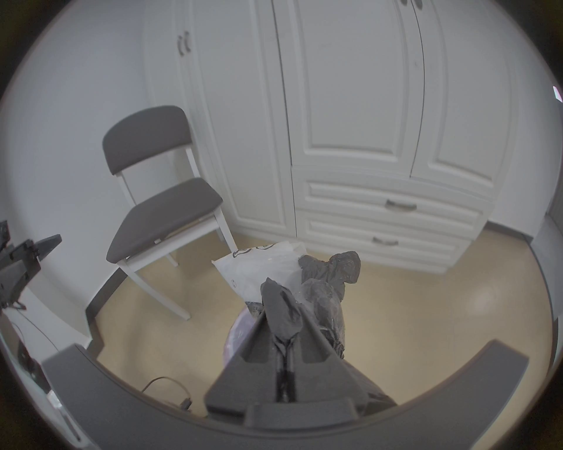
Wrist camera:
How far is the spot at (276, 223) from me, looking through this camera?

Around 75.0 cm.

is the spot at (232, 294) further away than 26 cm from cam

yes

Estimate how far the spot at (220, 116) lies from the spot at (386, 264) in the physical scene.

Looks like 97.6 cm.

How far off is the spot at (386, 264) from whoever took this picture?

63.1 cm from the camera.

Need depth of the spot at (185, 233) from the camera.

Roughly 39.9 cm from the viewpoint.

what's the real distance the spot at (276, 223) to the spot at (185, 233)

Looks like 43.7 cm.

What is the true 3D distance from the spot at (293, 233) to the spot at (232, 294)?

41.1 cm

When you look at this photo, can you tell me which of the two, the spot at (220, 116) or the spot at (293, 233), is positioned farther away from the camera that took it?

The spot at (293, 233) is the farther one.

